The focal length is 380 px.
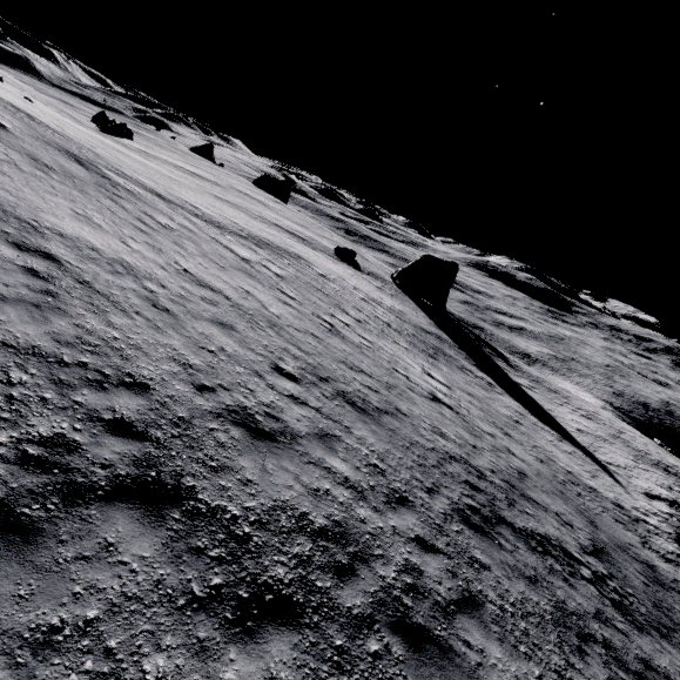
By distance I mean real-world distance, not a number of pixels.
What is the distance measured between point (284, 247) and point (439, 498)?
2224 cm

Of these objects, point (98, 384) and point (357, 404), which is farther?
point (357, 404)

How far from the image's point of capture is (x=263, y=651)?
417 cm

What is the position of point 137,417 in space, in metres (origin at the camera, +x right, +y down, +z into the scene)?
(-3.19, 1.24, 5.89)

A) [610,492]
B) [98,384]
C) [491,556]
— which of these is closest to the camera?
[98,384]

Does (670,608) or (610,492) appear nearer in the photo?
(670,608)

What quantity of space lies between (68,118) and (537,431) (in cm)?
4929

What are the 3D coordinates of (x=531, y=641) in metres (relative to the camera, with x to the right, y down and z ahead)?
(3.59, 5.67, 6.84)

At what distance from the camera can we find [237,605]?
4413mm

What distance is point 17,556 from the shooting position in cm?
362

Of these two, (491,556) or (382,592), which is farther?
(491,556)

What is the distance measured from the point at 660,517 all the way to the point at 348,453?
2350 centimetres

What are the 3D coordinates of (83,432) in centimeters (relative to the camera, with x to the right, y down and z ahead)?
(-354, 129, 514)

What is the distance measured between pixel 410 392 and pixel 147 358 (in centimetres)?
995

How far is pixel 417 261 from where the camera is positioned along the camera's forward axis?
48.6m

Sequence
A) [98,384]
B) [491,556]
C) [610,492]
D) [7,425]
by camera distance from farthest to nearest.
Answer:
[610,492] > [491,556] > [98,384] > [7,425]

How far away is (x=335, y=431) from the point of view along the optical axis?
8.93 m

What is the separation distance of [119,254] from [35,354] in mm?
5067

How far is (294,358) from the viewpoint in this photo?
1098 centimetres

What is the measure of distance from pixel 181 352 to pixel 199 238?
9.19 metres

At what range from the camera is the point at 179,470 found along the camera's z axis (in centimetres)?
552

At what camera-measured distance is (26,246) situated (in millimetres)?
7930

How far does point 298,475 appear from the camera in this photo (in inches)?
272
